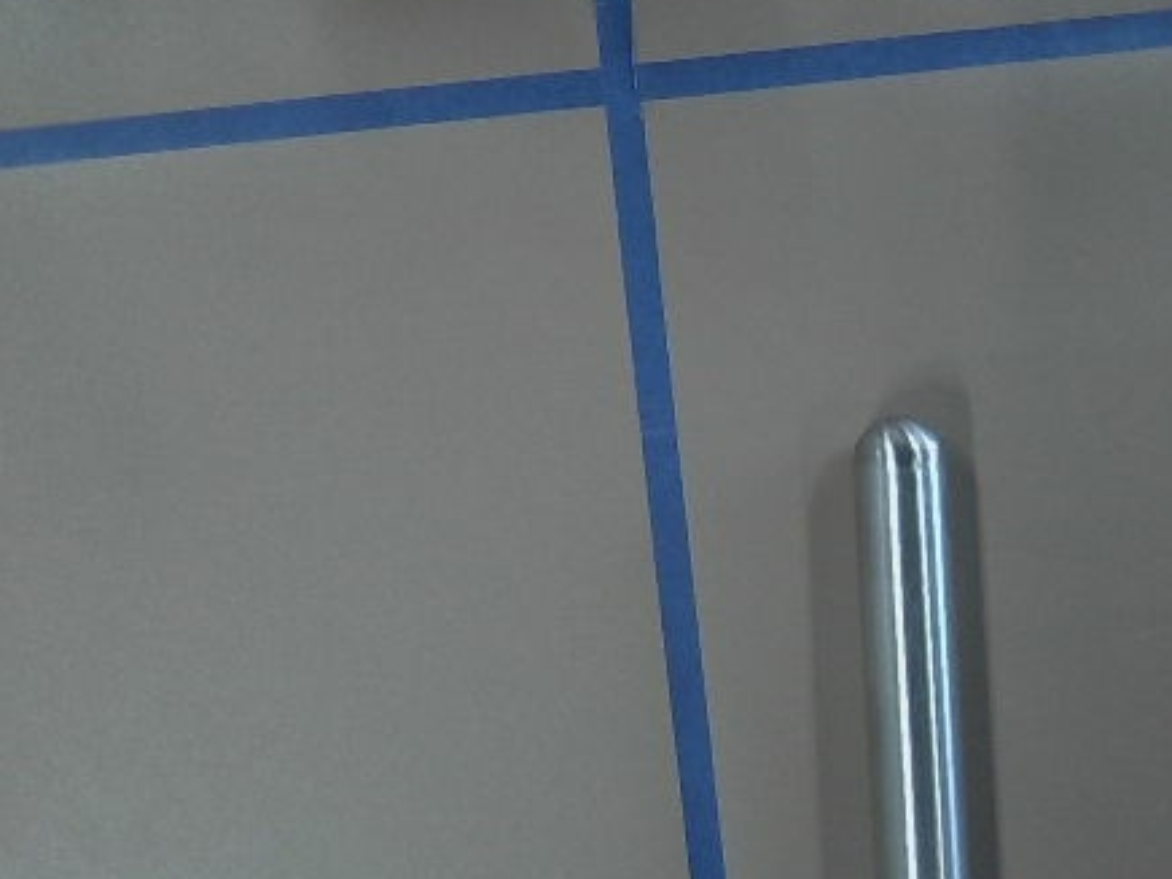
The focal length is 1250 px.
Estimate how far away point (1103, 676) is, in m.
0.348
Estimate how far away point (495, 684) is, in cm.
34.4
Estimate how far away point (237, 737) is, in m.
0.344
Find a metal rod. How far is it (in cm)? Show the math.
Pixel: (907, 624)
Edges: (872, 751), (961, 746)
Apparent span = √((961 − 872)² + (751 − 746)²) = 89 px
Actual span ≈ 2.4 cm
Depth = focal length × actual span / apparent span = 1250 × 2.4 / 89 = 33.7 cm
